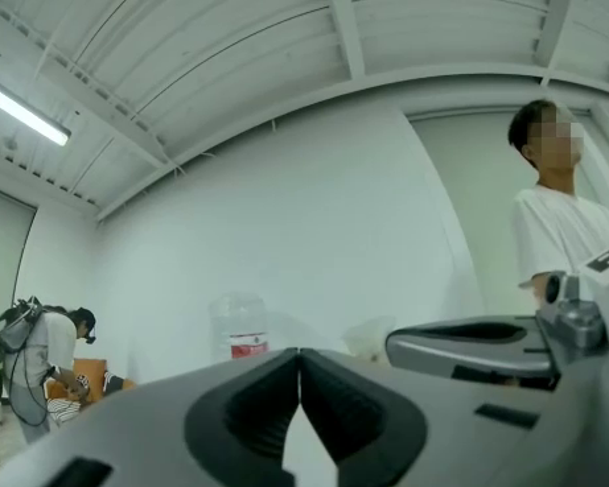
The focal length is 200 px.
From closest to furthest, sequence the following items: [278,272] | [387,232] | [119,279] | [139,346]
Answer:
[387,232] < [278,272] < [139,346] < [119,279]

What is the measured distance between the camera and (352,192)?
1.13m

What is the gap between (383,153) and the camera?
1.15m

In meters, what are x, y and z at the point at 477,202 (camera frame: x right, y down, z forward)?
(1.041, -0.257, 0.976)

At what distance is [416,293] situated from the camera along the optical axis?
33.05 inches

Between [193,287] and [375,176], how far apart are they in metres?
1.42

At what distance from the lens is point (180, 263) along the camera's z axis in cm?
142.4

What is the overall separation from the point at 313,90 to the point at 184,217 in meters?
1.48

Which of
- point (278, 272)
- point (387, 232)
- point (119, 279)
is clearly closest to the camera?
point (387, 232)

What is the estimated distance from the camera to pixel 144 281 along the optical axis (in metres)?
1.53

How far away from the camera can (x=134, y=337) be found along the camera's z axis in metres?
1.37

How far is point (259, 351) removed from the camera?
779 millimetres

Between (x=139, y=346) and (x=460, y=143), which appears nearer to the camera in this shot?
(x=460, y=143)

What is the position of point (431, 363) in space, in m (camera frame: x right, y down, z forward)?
(0.071, 0.067, 0.090)

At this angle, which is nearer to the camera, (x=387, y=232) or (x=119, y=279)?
(x=387, y=232)

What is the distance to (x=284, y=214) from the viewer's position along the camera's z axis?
1230mm

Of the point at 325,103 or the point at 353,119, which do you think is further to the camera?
the point at 325,103

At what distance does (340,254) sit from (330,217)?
0.23 metres

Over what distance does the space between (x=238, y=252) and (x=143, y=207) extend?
5.652 feet

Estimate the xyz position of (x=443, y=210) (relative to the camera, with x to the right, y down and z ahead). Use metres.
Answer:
(0.728, -0.179, 0.924)

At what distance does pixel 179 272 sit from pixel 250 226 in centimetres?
71.8

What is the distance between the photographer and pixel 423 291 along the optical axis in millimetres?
833

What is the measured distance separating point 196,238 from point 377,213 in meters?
1.31
